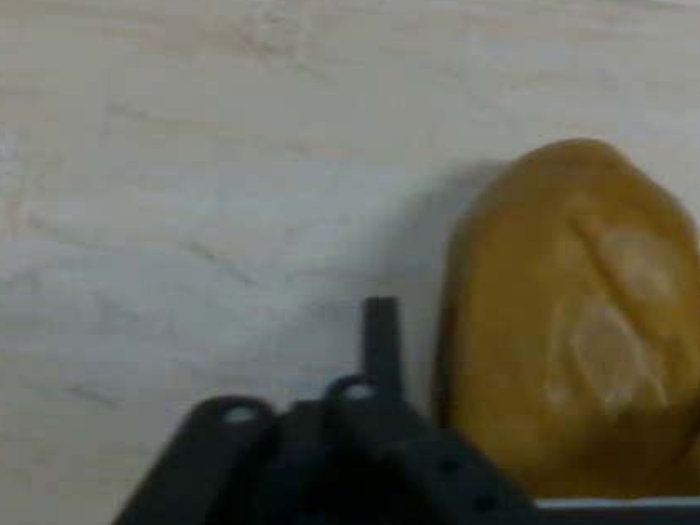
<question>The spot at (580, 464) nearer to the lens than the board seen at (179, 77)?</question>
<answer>Yep.</answer>
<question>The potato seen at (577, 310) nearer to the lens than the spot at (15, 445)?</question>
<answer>Yep.</answer>
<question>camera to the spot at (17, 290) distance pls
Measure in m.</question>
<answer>0.200</answer>
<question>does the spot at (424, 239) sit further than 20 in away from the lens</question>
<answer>Nope.</answer>
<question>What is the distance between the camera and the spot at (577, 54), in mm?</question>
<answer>212</answer>
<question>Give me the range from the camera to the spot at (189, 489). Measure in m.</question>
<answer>0.123</answer>
